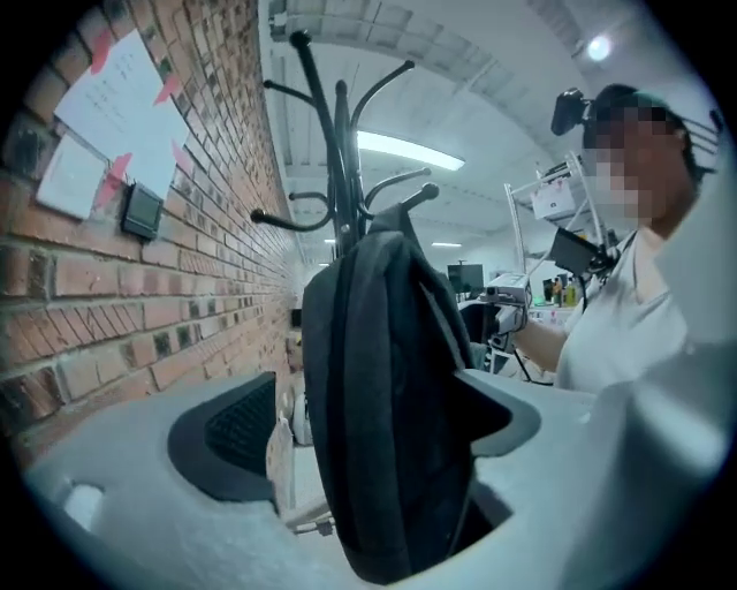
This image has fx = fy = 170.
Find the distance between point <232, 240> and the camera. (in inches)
About 22.8 in
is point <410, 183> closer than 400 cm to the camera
Yes
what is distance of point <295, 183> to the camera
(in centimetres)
About 216.7 cm
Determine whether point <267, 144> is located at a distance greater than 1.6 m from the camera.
No
